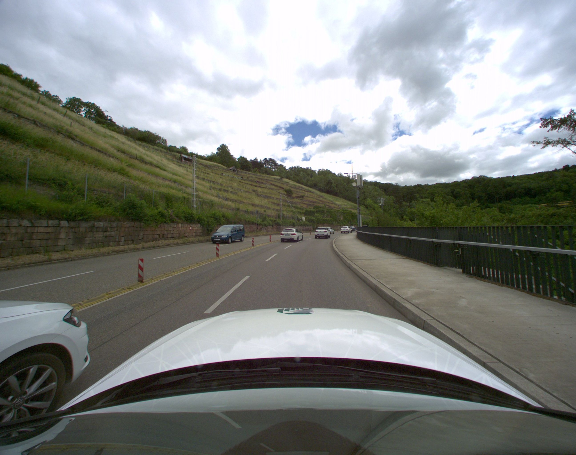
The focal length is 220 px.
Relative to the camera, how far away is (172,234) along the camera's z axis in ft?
59.0

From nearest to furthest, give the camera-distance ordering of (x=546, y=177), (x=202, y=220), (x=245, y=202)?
(x=546, y=177)
(x=202, y=220)
(x=245, y=202)

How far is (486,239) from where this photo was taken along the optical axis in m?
5.19

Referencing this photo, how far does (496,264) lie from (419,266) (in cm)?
230

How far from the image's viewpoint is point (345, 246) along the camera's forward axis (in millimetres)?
15311

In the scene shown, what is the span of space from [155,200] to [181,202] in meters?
3.85

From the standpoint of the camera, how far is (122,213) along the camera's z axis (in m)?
13.8

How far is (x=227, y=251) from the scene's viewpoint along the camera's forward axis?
46.3 feet

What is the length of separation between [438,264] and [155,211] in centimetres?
1784

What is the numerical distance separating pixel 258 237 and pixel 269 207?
24432 millimetres

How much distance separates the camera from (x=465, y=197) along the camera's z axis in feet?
42.5

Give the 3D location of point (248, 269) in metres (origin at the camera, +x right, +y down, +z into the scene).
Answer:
(-1.64, 1.59, 8.04)

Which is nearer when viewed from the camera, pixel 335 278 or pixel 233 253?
pixel 335 278

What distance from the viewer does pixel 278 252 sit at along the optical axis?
530 inches

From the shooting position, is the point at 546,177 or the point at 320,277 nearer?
the point at 320,277

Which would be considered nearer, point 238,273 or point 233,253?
point 238,273

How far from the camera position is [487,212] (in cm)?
978

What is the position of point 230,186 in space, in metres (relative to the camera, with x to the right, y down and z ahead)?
(-17.84, -11.44, 62.81)

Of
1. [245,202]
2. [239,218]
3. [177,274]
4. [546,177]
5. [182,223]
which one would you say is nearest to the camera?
[177,274]

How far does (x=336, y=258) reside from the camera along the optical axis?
422 inches

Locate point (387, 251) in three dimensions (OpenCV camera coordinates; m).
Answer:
(5.03, 1.32, 11.33)

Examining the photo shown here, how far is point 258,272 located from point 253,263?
1.90m

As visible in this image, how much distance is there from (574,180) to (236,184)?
7053 centimetres
